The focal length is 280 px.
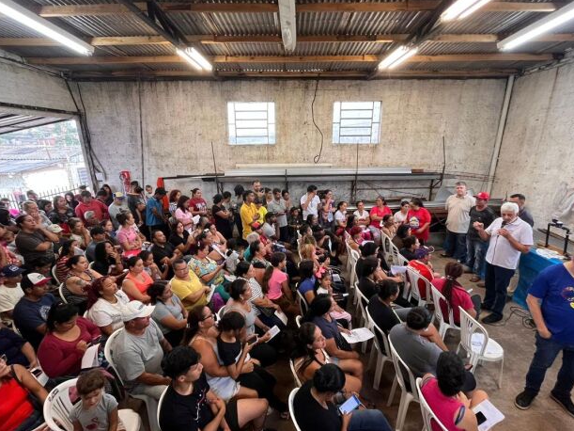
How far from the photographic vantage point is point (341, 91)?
28.6 ft

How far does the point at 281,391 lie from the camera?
3264mm

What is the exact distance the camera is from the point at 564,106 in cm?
674

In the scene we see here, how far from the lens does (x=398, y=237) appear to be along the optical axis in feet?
17.3

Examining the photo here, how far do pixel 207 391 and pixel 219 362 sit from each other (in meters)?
0.36

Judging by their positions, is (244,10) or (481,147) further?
(481,147)

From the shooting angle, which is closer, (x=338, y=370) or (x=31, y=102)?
(x=338, y=370)

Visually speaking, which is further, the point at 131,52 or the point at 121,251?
the point at 131,52

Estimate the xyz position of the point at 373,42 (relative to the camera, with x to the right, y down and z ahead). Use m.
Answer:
(1.83, -3.63, 6.06)

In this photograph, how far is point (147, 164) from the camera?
9083mm

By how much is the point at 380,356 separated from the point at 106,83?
9958mm

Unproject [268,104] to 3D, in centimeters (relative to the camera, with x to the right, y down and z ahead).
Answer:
(-58, -343, 893)

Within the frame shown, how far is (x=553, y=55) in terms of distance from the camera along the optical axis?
679 cm

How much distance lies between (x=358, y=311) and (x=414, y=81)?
24.7 feet

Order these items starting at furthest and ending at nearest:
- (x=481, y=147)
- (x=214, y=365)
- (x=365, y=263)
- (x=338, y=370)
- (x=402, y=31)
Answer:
(x=481, y=147), (x=402, y=31), (x=365, y=263), (x=214, y=365), (x=338, y=370)

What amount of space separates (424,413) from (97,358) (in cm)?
279

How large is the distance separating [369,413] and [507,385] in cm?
228

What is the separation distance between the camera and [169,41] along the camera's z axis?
510 centimetres

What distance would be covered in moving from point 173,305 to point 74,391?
108 centimetres

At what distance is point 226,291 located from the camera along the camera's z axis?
364cm

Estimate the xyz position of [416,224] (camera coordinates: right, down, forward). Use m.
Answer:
(2.79, 0.21, 6.01)

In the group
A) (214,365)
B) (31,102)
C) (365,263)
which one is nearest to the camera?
(214,365)

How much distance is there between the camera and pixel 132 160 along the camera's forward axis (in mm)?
9036
